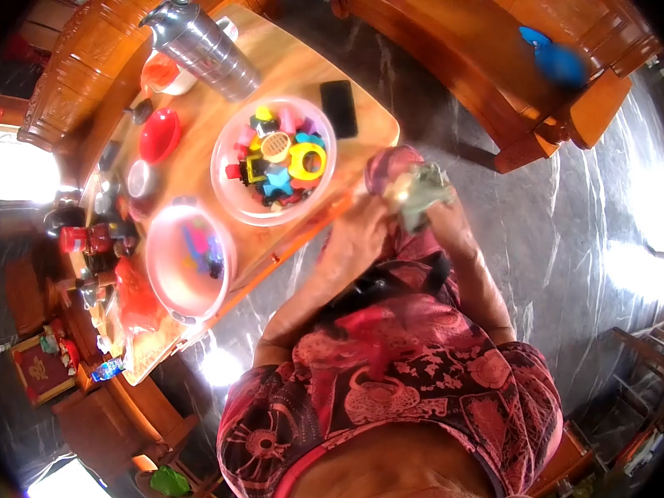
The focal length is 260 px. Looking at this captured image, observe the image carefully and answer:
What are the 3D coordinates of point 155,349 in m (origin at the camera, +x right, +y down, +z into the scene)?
(-0.648, 0.368, 0.722)

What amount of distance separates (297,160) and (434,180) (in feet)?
1.00

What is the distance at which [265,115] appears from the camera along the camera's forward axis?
500 millimetres

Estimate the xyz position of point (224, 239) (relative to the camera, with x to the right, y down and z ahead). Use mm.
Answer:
(-233, -21, 518)

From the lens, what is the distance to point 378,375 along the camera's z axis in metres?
0.23

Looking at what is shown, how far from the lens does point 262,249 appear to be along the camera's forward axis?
0.60 meters

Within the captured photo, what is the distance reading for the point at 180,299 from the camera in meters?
0.60

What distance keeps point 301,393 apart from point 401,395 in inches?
4.13

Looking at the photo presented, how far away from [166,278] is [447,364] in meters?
0.68

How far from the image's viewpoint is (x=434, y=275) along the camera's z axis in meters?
0.40

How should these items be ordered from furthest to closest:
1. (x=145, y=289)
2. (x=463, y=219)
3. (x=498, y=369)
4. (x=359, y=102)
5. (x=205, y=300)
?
(x=145, y=289)
(x=205, y=300)
(x=359, y=102)
(x=463, y=219)
(x=498, y=369)

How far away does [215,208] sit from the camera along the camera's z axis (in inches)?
23.77

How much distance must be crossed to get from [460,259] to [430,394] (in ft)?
0.62

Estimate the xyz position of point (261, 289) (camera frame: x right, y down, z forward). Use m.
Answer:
(-0.350, 0.204, 1.232)

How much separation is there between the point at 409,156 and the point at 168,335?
87.0 centimetres

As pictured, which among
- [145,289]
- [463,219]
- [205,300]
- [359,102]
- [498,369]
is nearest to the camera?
[498,369]

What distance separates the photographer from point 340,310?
358 mm

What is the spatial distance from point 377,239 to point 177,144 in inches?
26.83

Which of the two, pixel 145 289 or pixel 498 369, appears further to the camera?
pixel 145 289

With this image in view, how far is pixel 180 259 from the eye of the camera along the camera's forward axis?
0.60m

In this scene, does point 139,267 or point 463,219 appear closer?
point 463,219

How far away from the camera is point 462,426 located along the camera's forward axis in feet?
0.52
